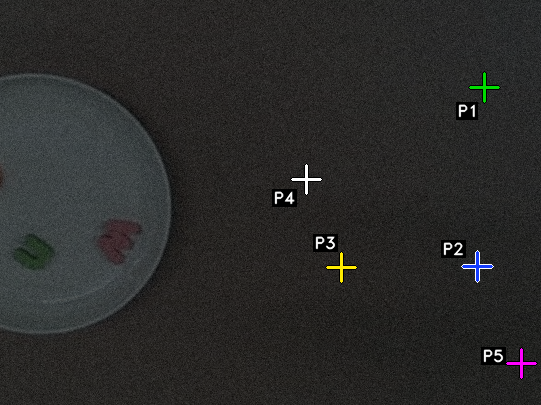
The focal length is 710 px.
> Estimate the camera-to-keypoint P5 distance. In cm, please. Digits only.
62
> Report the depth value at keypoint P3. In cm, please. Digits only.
58
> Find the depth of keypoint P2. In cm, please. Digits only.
59
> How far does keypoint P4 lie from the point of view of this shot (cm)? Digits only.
56
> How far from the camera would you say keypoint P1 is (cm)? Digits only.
56
